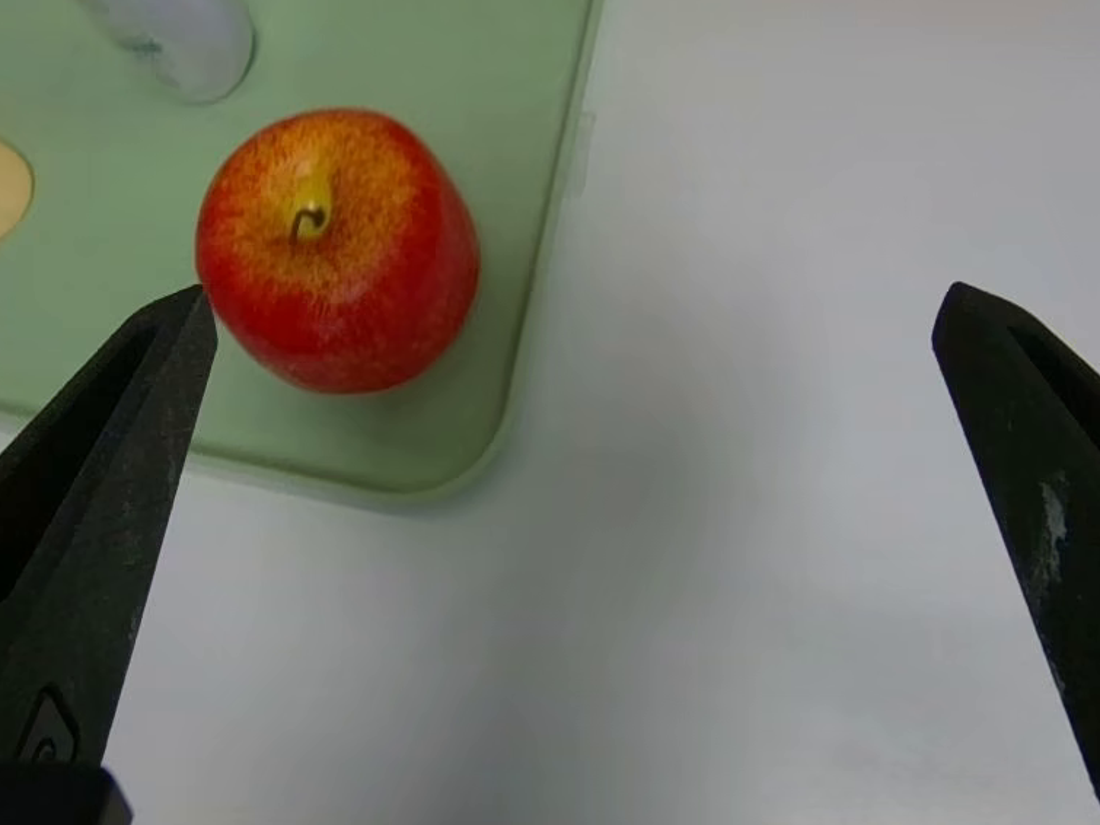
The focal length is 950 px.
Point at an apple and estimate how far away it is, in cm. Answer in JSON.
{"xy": [337, 228], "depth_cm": 24.6}
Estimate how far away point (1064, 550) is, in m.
0.09
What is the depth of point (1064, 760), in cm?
24.0
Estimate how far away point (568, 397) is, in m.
0.29
